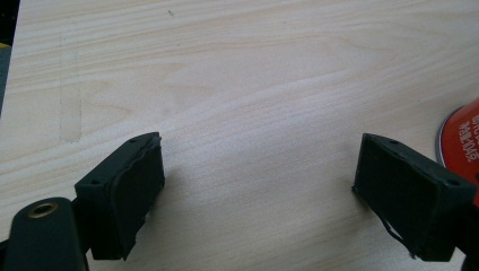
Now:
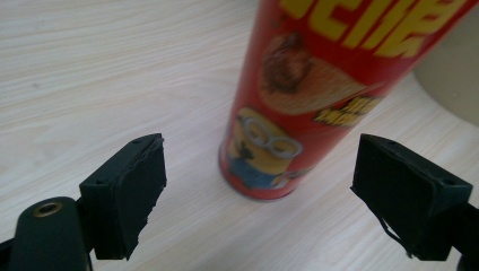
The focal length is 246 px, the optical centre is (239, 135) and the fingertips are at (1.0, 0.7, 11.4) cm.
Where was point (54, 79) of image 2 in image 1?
[192, 8]
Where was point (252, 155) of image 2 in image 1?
out of view
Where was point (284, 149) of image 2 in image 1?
out of view
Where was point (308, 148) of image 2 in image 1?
out of view
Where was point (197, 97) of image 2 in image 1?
[386, 49]
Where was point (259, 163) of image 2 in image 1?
out of view
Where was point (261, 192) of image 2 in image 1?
out of view
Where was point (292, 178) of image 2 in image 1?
out of view
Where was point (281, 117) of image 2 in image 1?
out of view
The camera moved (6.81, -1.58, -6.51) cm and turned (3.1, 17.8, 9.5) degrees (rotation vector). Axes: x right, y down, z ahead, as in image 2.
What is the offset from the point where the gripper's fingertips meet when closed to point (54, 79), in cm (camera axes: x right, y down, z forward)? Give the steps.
Same point in image 1: (192, 8)
Lens distortion: small
Without the rotation = (192, 8) rotated by (-3.1, -17.8, -9.5) degrees = (85, 26)
Shift in y = 26 - 79 = -53 px
Pixels from centre = 26 - 135 = -109 px
Depth = (focal length * move down - pixels from centre * move ahead) / shift = (246 * (-1.58) - (-109) * (-6.51)) / (-53) = (-388.68 - 709.59) / (-53) = -1098.27 / (-53) = 20.7 cm
Right of the camera ≈ -15.7 cm
Down from the camera ≈ -4.8 cm
From the fingertips = (right, down, depth) - fingertips = (-15.7, -4.8, 20.7) - (1.0, 0.7, 11.4) = (-16.7, -5.5, 9.3) cm
Is that point where the fingertips would close? no
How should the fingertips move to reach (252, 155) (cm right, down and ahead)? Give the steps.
Same point in image 1: out of view, so can't triangulate
Estimated depth ≈ 14.9 cm
Right of the camera = (x - centre x) * depth / focal length = (252 - 239) * 14.9 / 246 = 0.8 cm
Down from the camera = (y - centre y) * depth / focal length = (155 - 135) * 14.9 / 246 = 1.2 cm
From the fingertips = (right, down, depth) - fingertips = (0.8, 1.2, 14.9) - (1.0, 0.7, 11.4) = (-0.2, 0.5, 3.5) cm
Is that point where the fingertips would close? no
